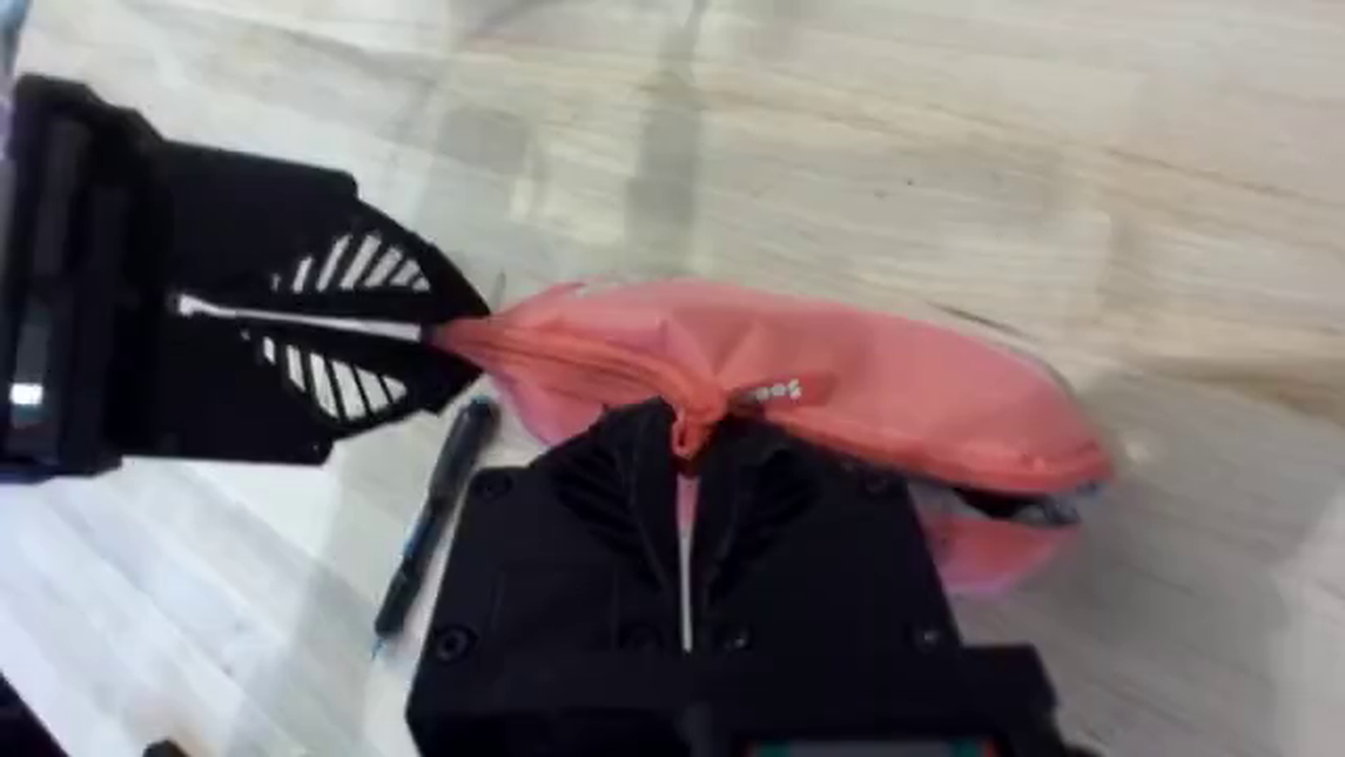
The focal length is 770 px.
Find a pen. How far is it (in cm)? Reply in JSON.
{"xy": [473, 423], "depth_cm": 36.6}
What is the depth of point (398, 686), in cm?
38.3
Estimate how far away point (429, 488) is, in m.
0.37
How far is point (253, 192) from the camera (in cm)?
22.1
